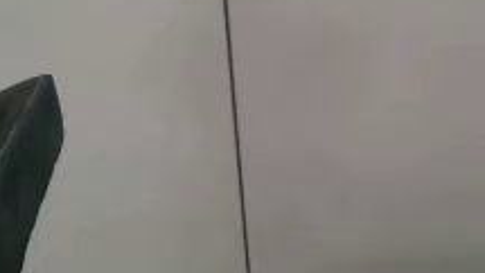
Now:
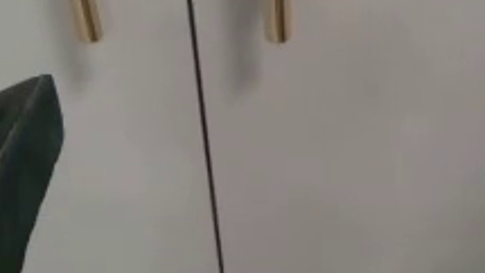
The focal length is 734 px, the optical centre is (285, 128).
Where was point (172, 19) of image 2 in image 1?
out of view
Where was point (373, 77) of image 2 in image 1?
out of view
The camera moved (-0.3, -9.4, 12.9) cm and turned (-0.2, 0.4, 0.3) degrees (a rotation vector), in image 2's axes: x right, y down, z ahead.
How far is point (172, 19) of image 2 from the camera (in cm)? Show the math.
Same point in image 1: out of view, so can't triangulate
Estimated depth ≈ 32.7 cm
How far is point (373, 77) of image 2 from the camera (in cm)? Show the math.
Same point in image 1: out of view, so can't triangulate
Estimated depth ≈ 34.9 cm
